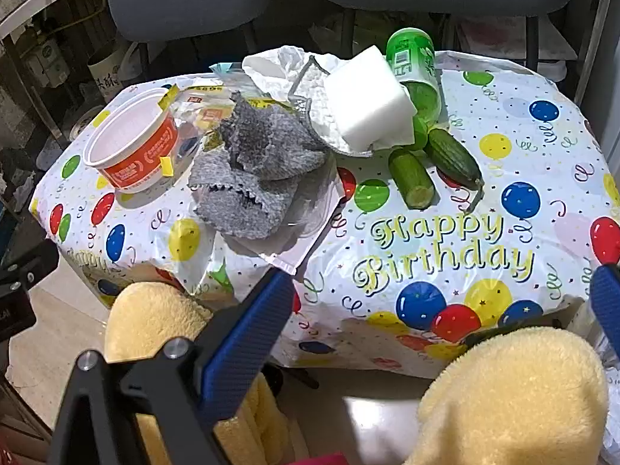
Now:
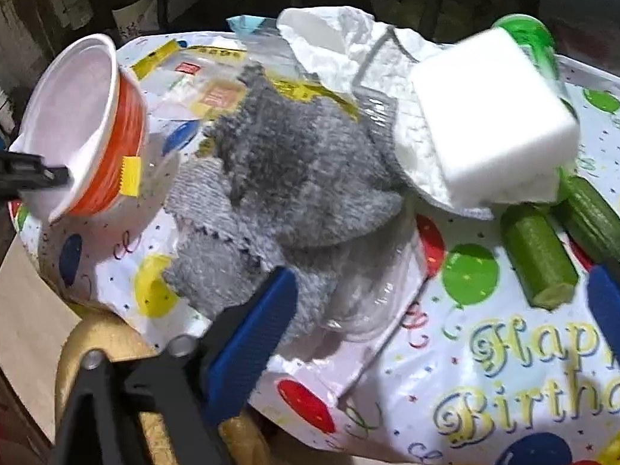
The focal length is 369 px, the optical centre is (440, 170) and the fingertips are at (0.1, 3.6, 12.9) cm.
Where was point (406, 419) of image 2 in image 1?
[337, 280]
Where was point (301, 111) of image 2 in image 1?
[262, 112]
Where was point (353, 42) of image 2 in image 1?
[290, 69]
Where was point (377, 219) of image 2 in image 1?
[308, 163]
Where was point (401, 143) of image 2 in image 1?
[317, 122]
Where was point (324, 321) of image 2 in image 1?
[285, 222]
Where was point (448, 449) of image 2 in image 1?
[364, 298]
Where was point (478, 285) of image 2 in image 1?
[376, 200]
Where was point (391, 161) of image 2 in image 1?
[313, 132]
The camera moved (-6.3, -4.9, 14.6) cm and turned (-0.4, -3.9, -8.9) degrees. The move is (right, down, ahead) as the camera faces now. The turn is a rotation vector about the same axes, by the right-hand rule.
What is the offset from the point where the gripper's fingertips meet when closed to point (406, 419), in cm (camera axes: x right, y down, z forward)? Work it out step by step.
Match in image 1: (337, 280)
Lens distortion: too large to triangulate
Depth: about 15.6 cm
Right of the camera: about -1.7 cm
Down from the camera: about 12.7 cm
Offset = (right, down, depth) - fingertips = (-1.7, 12.7, 15.6) - (0.1, 3.6, 12.9) = (-1.8, 9.1, 2.7) cm
Between the fingers? no
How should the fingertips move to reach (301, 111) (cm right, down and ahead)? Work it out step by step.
Match in image 1: (262, 112)
Lens distortion: too large to triangulate
Depth: about 16.5 cm
Right of the camera: about -6.6 cm
Down from the camera: about -2.8 cm
Offset = (right, down, depth) - fingertips = (-6.6, -2.8, 16.5) - (0.1, 3.6, 12.9) = (-6.7, -6.4, 3.6) cm
Between the fingers? no
